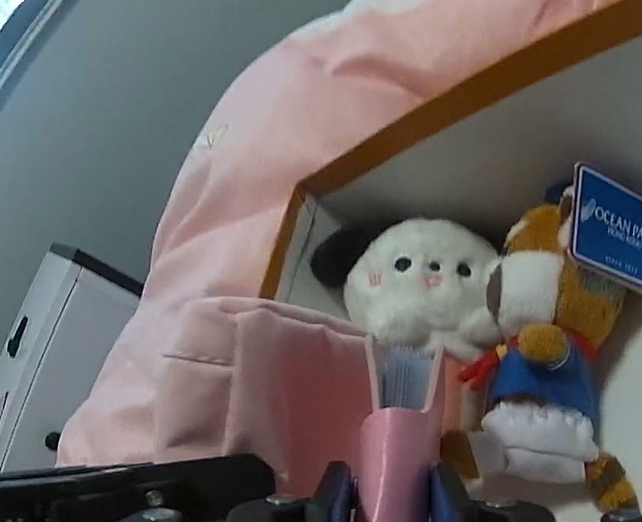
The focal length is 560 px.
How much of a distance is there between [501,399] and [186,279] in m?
0.199

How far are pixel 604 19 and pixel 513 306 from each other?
0.114 meters

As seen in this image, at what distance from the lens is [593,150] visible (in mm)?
213

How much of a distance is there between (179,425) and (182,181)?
0.291m

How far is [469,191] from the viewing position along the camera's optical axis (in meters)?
0.259

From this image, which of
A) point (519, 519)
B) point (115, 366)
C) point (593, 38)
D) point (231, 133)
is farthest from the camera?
point (231, 133)

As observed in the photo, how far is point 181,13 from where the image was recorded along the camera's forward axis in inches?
51.93

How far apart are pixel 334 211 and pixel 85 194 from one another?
1151 millimetres

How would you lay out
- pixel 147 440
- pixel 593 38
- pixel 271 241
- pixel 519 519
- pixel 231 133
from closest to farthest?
pixel 519 519, pixel 593 38, pixel 147 440, pixel 271 241, pixel 231 133

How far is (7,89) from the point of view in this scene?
3.861 feet

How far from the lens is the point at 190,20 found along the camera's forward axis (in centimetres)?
133.2

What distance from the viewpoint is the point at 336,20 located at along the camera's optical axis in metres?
0.429

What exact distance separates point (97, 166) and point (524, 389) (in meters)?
1.287

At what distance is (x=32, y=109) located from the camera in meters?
1.208

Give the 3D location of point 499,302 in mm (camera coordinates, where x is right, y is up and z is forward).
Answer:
(71, -16, 221)

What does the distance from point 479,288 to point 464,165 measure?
0.185ft

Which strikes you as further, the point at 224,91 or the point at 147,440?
the point at 224,91

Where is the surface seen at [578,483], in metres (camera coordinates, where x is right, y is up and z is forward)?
(0.106, -0.091, 0.206)

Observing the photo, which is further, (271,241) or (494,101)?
(271,241)

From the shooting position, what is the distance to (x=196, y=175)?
40.9cm

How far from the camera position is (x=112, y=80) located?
1278 millimetres

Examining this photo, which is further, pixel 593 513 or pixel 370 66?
pixel 370 66

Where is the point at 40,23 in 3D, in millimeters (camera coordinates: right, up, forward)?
(-691, 595, 1185)
